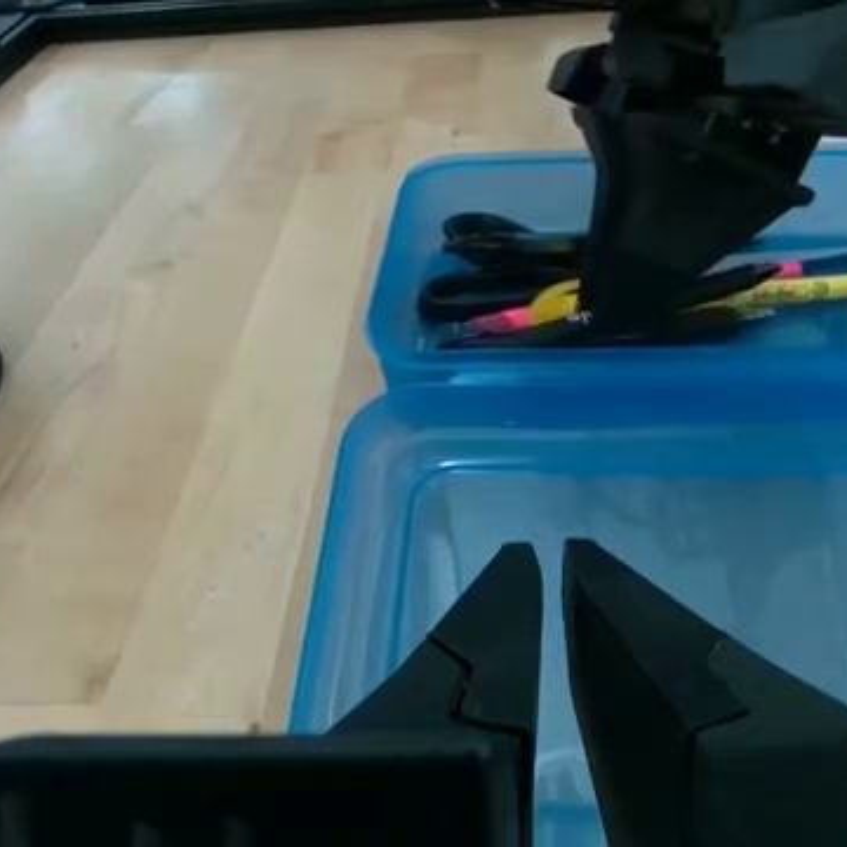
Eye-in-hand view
How far ahead of your fingertips is the scissors @ [499, 234], counting only the way the gripper faces? [millimetres] A rough figure will do. Don't use digits.
Two hundred thirty-four millimetres
How far ahead of your fingertips is the box @ [747, 565], counting only the way the gripper faces? [millimetres] A rough figure will do. Don't use digits.
One hundred eleven millimetres
Tell me which way, left or right, the TCP should go for the box @ [747, 565].
Right
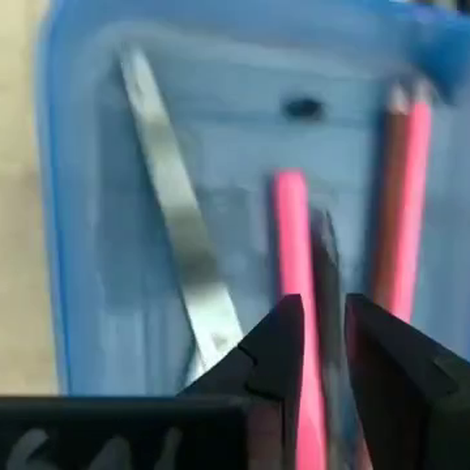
How far ahead of your fingertips is the pink pen @ [291, 216], counting only the way the gripper faces? [millimetres] A rough figure will do. Don't use digits.
Thirty-three millimetres
How far ahead of your fingertips is the blue box @ [77, 196], counting only the way the gripper faces? [millimetres] A rough figure will do. Don't use digits.
Fourteen millimetres
Tell me which way, left or right, the TCP should go for the blue box @ [77, 196].
Left
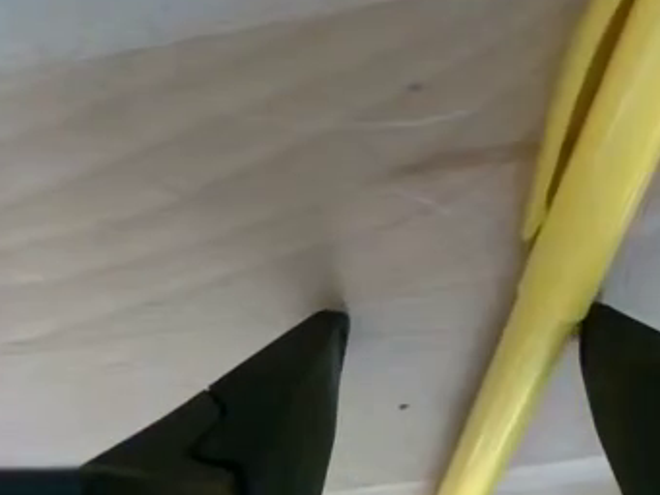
Tell me which way, left or right, the TCP should go for the thin yellow plastic pen @ [583, 231].
Right
